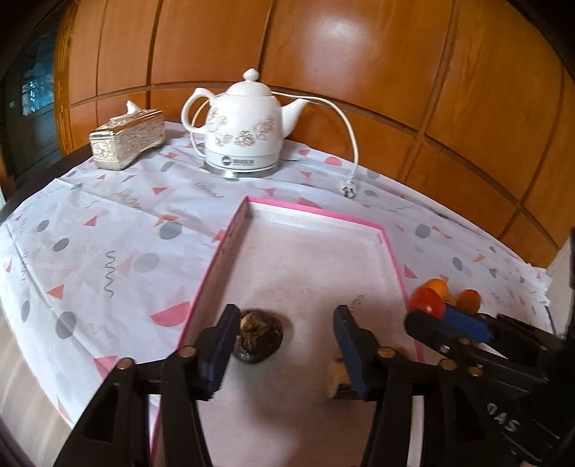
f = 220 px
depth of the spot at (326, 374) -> about 15.7 cm
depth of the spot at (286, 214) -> about 28.4 cm
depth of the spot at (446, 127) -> about 33.5 cm
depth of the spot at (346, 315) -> about 10.6 cm
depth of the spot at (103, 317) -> about 14.7 cm
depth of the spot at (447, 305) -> about 13.2 cm
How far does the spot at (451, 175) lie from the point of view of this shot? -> about 39.9 cm
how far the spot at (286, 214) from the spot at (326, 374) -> about 19.7 cm
